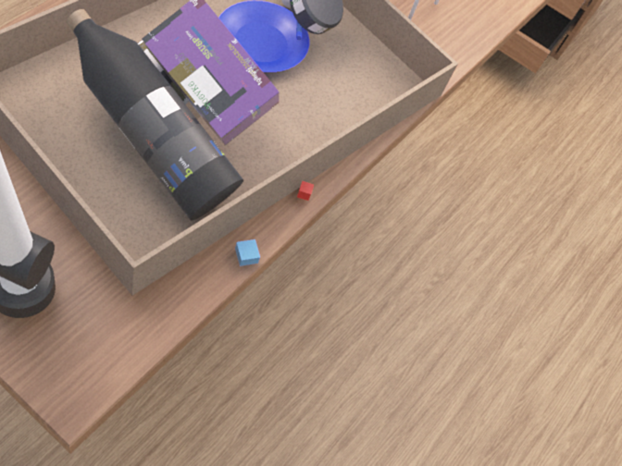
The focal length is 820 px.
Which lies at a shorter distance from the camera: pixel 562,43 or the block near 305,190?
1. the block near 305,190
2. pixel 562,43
1
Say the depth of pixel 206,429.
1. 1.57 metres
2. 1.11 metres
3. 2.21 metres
1
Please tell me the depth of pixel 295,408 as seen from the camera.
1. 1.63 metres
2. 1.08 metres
1
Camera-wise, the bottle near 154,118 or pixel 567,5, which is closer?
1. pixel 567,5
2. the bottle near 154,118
2
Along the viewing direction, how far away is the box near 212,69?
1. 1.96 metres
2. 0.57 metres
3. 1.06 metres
3
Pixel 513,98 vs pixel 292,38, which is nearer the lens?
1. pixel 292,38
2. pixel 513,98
1
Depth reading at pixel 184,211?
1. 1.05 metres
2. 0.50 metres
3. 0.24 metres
1
